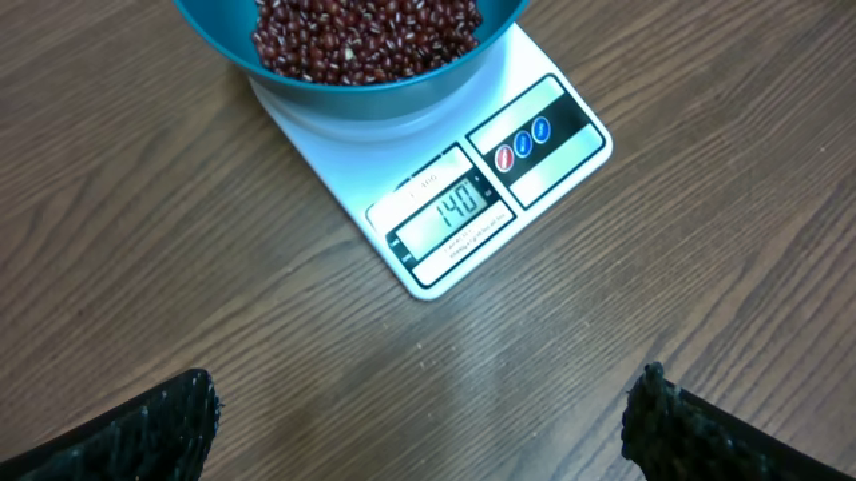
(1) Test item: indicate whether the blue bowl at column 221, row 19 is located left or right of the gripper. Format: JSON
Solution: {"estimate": "left"}
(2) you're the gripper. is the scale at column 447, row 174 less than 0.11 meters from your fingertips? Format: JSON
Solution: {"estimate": false}
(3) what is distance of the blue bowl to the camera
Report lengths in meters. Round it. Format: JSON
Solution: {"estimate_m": 0.20}
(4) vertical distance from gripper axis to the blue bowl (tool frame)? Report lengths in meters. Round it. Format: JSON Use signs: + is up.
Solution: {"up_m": 0.08}
